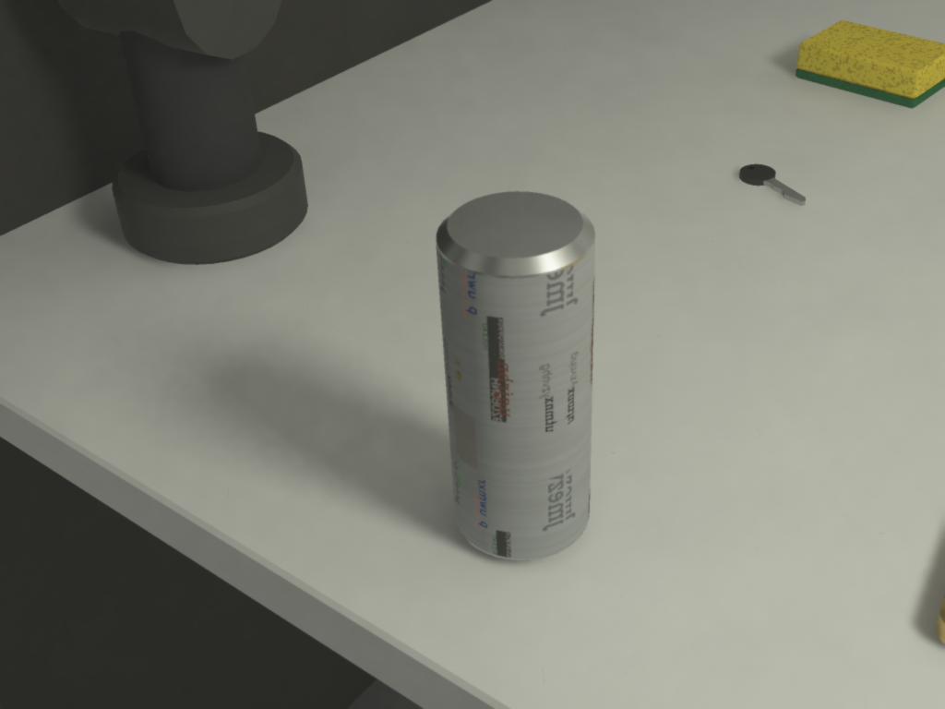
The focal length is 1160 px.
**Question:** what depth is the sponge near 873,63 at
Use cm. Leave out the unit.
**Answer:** 76.1

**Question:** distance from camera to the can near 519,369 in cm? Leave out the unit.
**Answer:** 38.7

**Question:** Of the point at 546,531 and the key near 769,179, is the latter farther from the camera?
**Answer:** Yep

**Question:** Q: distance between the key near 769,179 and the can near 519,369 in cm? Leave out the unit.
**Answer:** 34.9

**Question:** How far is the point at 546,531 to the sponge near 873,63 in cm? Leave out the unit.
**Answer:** 47.8

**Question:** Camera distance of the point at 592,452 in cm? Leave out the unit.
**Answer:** 49.4

